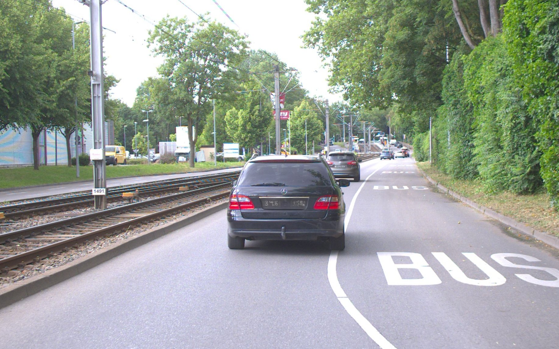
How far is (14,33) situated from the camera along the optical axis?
183 ft

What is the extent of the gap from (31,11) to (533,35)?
5100 cm

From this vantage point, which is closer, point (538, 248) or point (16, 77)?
point (538, 248)

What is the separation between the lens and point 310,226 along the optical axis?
14431mm

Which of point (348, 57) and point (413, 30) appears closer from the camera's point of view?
point (413, 30)

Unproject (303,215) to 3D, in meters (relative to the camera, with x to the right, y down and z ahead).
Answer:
(0.34, 0.57, 14.49)

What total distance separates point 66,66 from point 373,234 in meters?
56.4

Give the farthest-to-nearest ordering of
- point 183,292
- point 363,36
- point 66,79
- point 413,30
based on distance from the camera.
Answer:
point 66,79 → point 363,36 → point 413,30 → point 183,292

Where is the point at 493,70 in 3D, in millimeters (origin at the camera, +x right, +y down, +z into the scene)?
(6220, -3010, 30234)

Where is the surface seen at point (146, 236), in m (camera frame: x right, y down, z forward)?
(-2.18, 1.00, 17.00)

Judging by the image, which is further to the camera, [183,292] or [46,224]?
[46,224]

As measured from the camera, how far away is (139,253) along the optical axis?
15.4m

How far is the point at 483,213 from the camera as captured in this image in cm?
2589

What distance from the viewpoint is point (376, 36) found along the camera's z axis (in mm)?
58925

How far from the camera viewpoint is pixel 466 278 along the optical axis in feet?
41.4

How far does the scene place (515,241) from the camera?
59.2 feet

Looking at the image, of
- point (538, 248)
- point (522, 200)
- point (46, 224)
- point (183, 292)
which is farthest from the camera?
point (522, 200)

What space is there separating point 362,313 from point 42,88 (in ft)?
189

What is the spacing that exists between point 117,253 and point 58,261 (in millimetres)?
841

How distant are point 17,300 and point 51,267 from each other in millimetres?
2618

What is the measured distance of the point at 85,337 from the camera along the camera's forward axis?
8.47 metres

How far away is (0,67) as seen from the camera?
183ft

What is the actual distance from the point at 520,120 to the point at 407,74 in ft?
58.1
